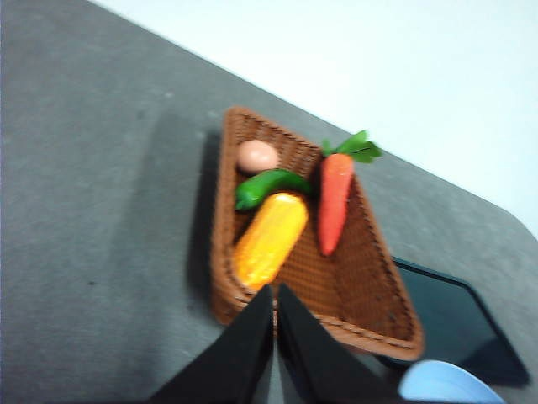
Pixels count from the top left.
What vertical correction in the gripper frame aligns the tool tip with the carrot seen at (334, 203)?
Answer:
down: 8.9 centimetres
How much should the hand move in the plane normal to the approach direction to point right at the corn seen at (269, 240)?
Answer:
left: 0.6 centimetres, down: 7.4 centimetres
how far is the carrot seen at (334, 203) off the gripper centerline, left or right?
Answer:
right: 6.9 centimetres
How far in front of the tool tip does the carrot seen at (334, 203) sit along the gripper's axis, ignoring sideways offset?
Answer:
31.9 centimetres
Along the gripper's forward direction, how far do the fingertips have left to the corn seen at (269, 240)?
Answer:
18.9 centimetres
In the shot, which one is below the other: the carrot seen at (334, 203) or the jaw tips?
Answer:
the jaw tips
